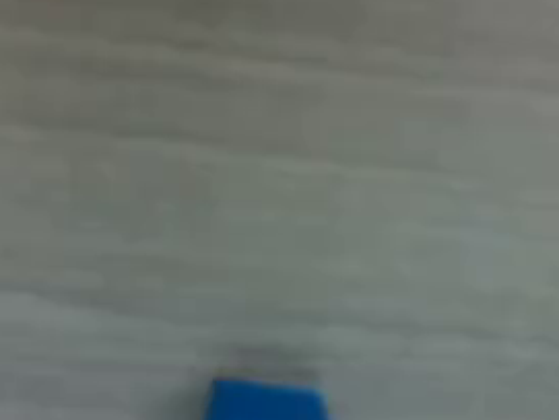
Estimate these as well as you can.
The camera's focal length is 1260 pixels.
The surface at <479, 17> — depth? That's 0.268 m.
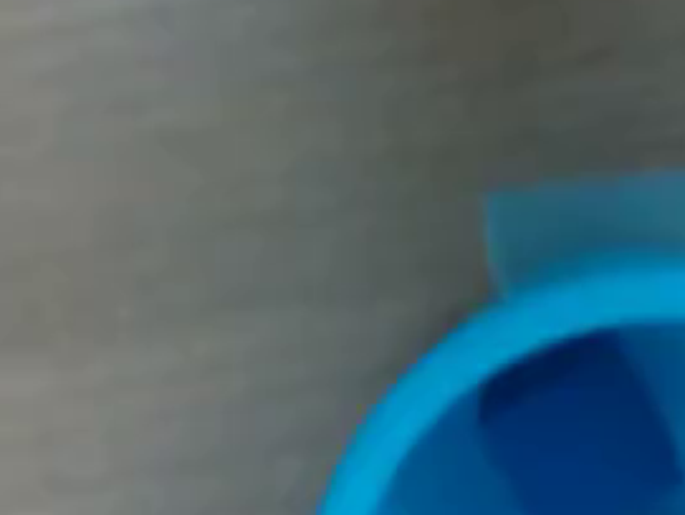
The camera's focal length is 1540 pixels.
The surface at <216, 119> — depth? That's 0.278 m.
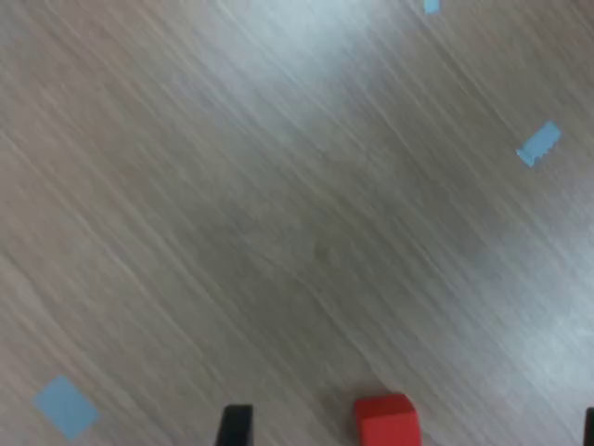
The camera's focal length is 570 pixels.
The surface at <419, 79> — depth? That's 0.278 m.
